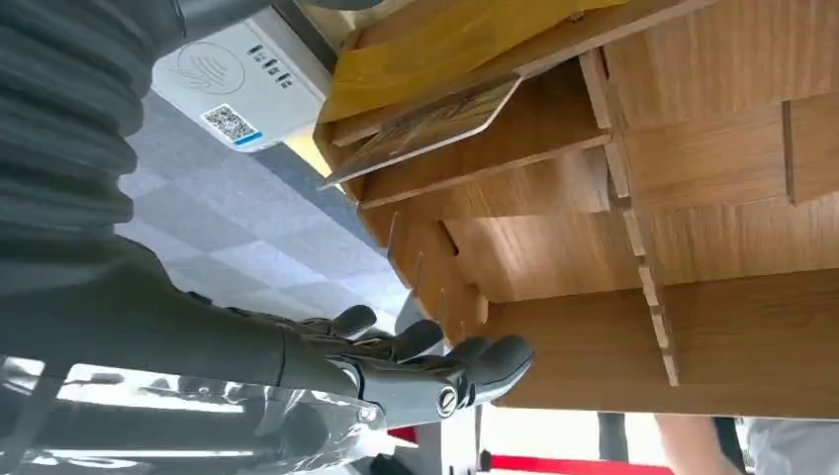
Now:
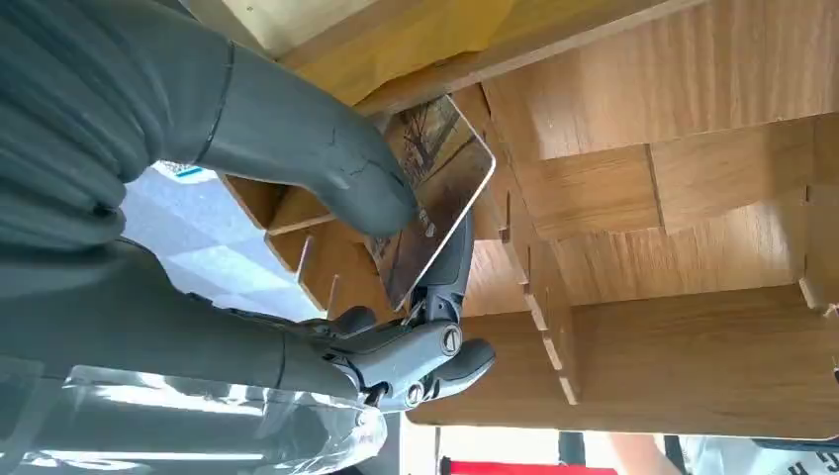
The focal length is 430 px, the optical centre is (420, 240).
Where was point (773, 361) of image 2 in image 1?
out of view
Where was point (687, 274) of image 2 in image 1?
[801, 250]
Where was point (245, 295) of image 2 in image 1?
[283, 289]
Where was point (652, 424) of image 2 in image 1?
[766, 407]
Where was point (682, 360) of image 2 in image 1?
[801, 341]
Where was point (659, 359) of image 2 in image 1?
[772, 340]
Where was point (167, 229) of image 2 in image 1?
[210, 225]
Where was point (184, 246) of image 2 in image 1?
[225, 242]
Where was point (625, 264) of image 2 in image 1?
[731, 239]
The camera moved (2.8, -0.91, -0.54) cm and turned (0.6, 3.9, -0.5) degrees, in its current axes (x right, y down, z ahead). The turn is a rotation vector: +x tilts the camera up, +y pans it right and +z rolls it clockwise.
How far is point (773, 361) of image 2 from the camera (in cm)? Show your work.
In image 1: out of view, so can't triangulate
Estimated depth ≈ 17.8 cm
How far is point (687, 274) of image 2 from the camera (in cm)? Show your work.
In image 1: (801, 250)
Lens distortion: small
Without the rotation = (801, 250) rotated by (-0.6, -3.9, 0.5) degrees = (752, 257)
Shift in x = 752 - 687 = 65 px
Pixels from centre = 752 - 420 = 332 px
Depth = (focal length × move right - pixels from centre × move ahead) / shift = (430 × 2.8 - 332 × (-0.54)) / 65 = (1204 - (-179.28)) / 65 = 1383.28 / 65 = 21.3 cm
